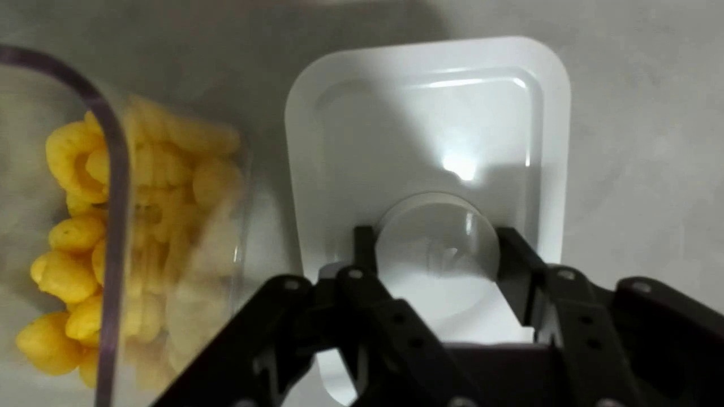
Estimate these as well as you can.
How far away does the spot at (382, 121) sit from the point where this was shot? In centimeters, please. The depth is 16.0cm.
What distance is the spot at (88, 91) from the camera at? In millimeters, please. The spot at (88, 91) sits about 89mm away.
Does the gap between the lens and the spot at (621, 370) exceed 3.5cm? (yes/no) yes
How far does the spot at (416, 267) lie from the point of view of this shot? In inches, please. 6.5in.
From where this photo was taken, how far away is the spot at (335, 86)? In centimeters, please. 15.6cm from the camera.
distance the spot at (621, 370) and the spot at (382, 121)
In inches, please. 4.4in or so.
